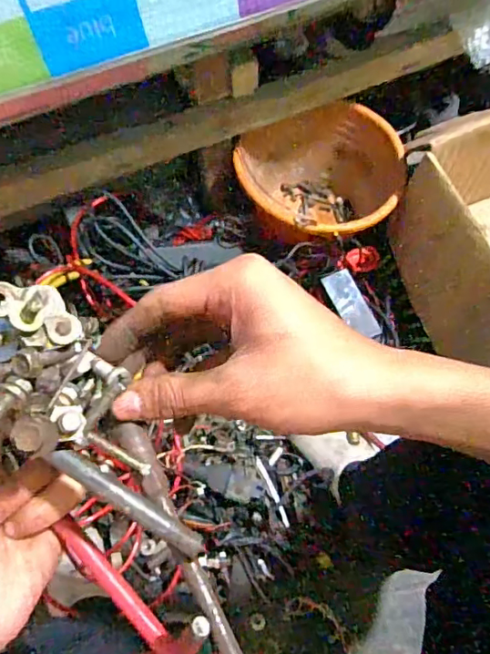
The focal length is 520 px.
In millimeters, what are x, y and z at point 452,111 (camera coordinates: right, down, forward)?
(361, -375, 901)

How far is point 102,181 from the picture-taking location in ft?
2.34

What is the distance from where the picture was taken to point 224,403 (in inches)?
8.76

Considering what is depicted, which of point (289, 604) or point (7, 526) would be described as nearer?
point (7, 526)

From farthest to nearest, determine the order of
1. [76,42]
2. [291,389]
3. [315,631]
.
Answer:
[315,631] > [76,42] > [291,389]

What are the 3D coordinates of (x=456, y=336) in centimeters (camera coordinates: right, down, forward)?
(28.6, 1.3, 70.0)

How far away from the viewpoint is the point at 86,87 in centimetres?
53.4

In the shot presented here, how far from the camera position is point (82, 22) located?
1.550 feet

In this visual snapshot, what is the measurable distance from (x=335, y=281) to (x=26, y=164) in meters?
0.45

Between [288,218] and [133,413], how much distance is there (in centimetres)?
53.2

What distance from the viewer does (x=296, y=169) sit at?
0.93 m

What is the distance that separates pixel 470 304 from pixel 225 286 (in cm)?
53.4

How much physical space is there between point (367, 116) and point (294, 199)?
0.18 meters

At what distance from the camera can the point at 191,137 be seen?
0.72m

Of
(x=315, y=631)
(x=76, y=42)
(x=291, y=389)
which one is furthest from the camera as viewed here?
(x=315, y=631)

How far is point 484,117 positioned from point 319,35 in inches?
10.25

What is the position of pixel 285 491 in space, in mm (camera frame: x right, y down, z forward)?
(54, 218, 685)

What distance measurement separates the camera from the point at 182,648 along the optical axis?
65.9 cm

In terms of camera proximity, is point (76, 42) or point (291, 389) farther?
point (76, 42)

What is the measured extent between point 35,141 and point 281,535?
594 millimetres

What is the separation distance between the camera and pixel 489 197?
872 millimetres

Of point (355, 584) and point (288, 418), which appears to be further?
point (355, 584)

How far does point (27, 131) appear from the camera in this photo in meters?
0.65
